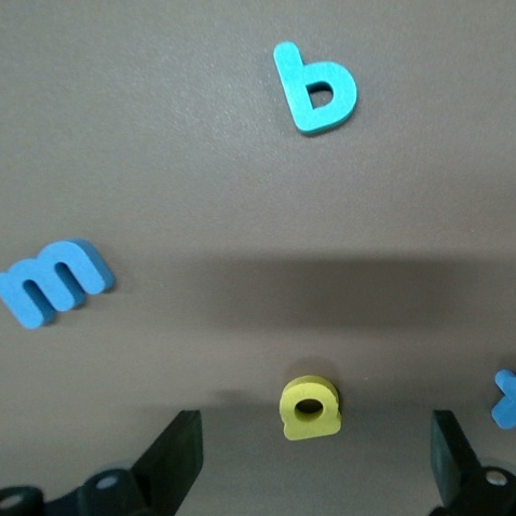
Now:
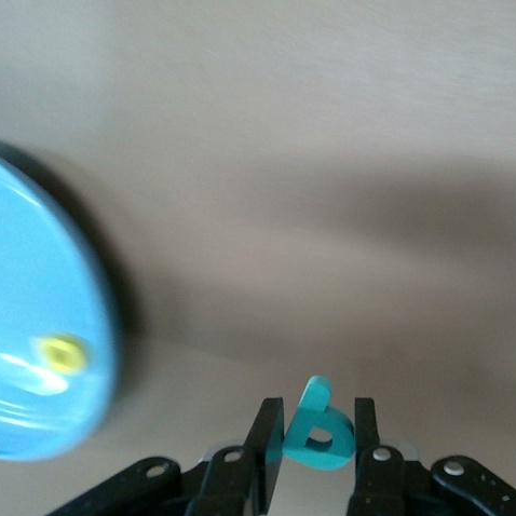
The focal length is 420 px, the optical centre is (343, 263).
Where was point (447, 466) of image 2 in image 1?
on the gripper
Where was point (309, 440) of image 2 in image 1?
moved
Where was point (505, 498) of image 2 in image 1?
on the gripper
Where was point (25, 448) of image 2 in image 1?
out of view
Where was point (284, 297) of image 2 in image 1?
out of view
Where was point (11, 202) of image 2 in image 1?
out of view
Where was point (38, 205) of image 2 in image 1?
out of view
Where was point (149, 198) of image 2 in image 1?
out of view
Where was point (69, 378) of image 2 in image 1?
out of view
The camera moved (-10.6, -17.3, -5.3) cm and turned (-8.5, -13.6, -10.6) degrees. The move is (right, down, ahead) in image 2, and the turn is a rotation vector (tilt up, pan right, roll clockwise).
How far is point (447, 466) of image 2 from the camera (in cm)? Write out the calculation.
Same point in image 1: it moves with the camera, so can't triangulate
Depth by eye: about 10.9 cm
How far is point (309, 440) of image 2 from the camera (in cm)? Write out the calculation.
Same point in image 1: it moved, so can't triangulate
Depth by eye: about 14.6 cm
